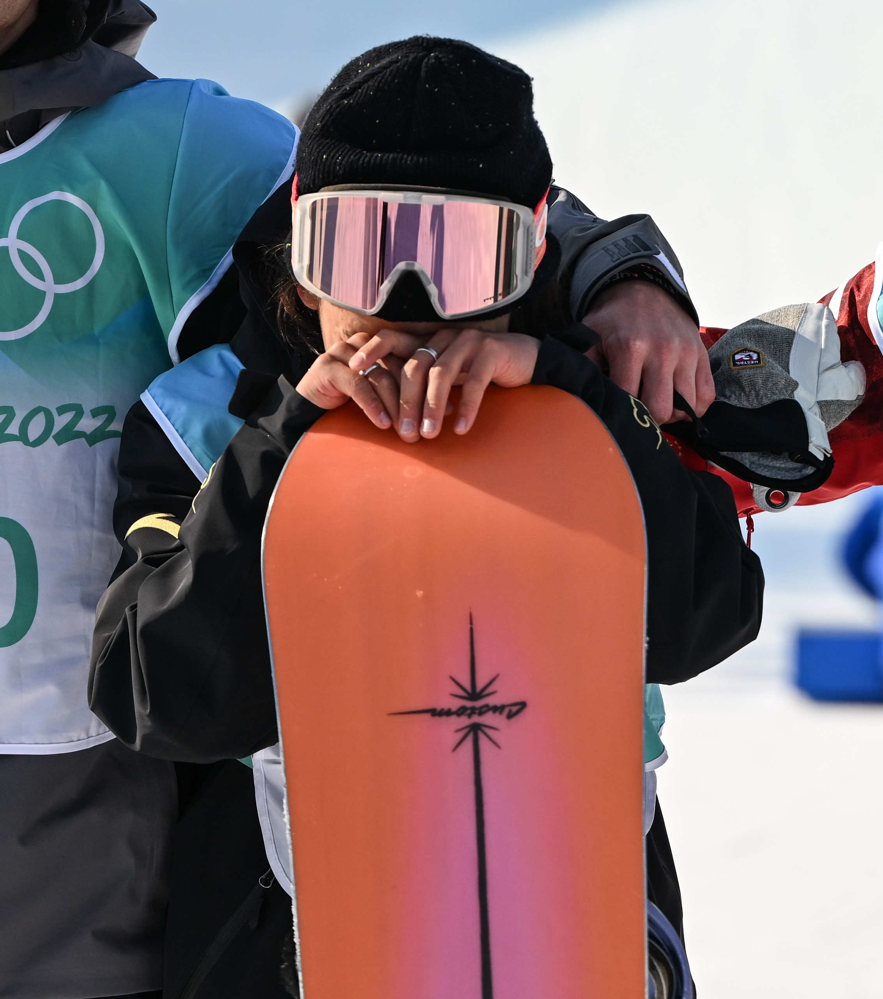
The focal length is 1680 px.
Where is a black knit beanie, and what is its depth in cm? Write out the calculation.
Pixel: (427, 124)
Edge pixels: (308, 120), (537, 128)
Size in pixels = sqrt((537 - 308)^2 + (128 - 120)^2) = 229 px
True size: about 18.5 cm
Distance = focal length * true size / size in pixels = 1680 * 18.5 / 229 = 135.7 cm
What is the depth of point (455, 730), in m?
1.333
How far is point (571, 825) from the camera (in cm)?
134.3
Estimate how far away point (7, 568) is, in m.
1.640
